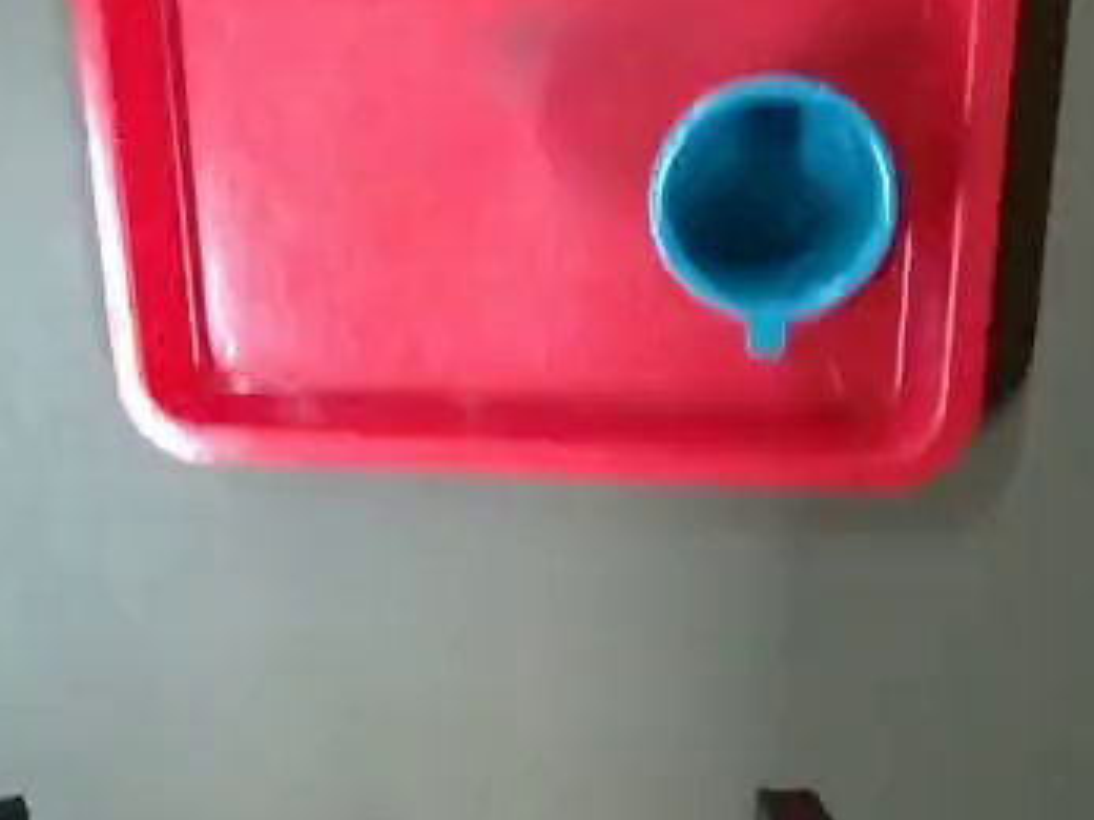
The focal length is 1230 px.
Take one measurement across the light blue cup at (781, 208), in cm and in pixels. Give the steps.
True size ≈ 7.7 cm
Edge pixels: (695, 104), (852, 293)
Size in pixels = √((852 - 695)² + (293 - 104)²) = 246 px
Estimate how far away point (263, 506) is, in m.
0.532
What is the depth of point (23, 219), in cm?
51.6
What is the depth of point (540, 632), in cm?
52.2
